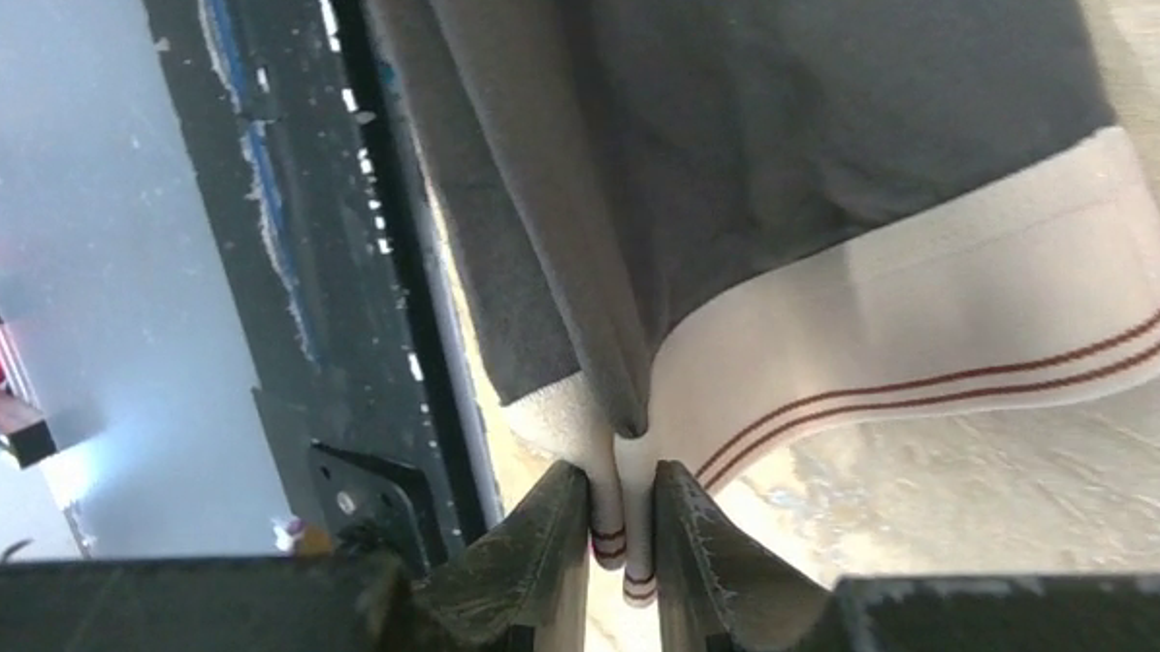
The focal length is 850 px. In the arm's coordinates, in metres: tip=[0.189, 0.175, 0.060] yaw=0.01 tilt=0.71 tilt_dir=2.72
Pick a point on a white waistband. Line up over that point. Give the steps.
White waistband: pixel (961, 301)
Spot straight below the gripper: (719, 387)
Offset right in the picture ≈ 0.039 m
Offset up in the picture ≈ 0.026 m
Picture right, in the arm's axes = (cos(yaw), sin(yaw)) = (cos(0.01), sin(0.01)) = (1.000, 0.010)
Picture up, in the arm's axes = (-sin(yaw), cos(yaw)) = (-0.010, 1.000)
Move = offset right × picture right + offset up × picture up = 0.039 × (1.000, 0.010) + 0.026 × (-0.010, 1.000) = (0.039, 0.026) m
Target = tip + move = (0.189, 0.175) + (0.039, 0.026) = (0.228, 0.201) m
Length of the move = √(0.039² + 0.026²) = 0.047 m
Lined up before the move (within 0.02 m)? 0.047 ≥ 0.02, so no
